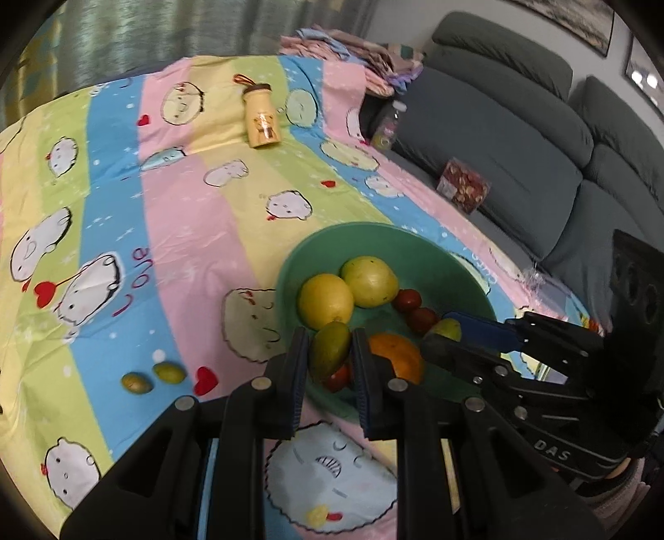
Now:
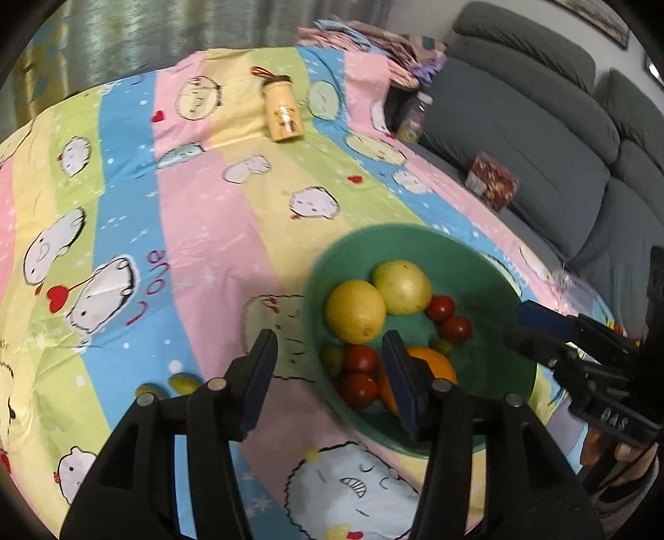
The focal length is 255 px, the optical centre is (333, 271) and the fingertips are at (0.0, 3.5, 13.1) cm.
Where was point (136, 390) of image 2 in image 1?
[122, 379]
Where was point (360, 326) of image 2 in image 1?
[329, 315]
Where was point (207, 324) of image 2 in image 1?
[189, 314]
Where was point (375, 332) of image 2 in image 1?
[344, 321]
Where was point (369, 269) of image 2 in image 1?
[339, 264]
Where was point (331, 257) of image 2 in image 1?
[304, 254]
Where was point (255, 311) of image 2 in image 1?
[233, 303]
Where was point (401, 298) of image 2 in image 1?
[369, 290]
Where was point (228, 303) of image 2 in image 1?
[208, 296]
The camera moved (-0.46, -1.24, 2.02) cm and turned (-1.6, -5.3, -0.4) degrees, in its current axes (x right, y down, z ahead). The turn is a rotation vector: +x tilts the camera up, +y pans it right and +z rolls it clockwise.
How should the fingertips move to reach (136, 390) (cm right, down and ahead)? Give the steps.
Same point in image 1: (122, 379)
Lens distortion: too large to triangulate
Depth by eye ~ 15.6 cm
Right of the camera ~ -17.3 cm
Down from the camera ~ 10.4 cm
From the fingertips = (right, down, depth) - fingertips = (-17.3, 10.4, 15.6) - (0.0, 3.5, 13.1) = (-17.3, 6.9, 2.5) cm
Would closing now pinch that exact spot? no
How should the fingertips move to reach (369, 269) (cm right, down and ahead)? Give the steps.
Same point in image 1: (339, 264)
Lens distortion: small
With the camera's turn undone = (339, 264) rotated by (1.6, 5.3, 0.4) degrees = (363, 257)
Shift in y = 257 - 269 = -12 px
Pixels from centre = 257 - 271 = -14 px
Depth = (focal length * move down - pixels from centre * move ahead) / shift = (255 * (-1.24) - (-14) * 2.02) / (-12) = (-316.2 - (-28.28)) / (-12) = -287.92 / (-12) = 24.0 cm
Right of the camera = (x - centre x) * depth / focal length = (369 - 333) * 24.0 / 255 = 3.4 cm
Down from the camera = (y - centre y) * depth / focal length = (269 - 271) * 24.0 / 255 = -0.2 cm
From the fingertips = (right, down, depth) - fingertips = (3.4, -0.2, 24.0) - (0.0, 3.5, 13.1) = (3.4, -3.7, 10.9) cm
Would closing now pinch that exact spot? no
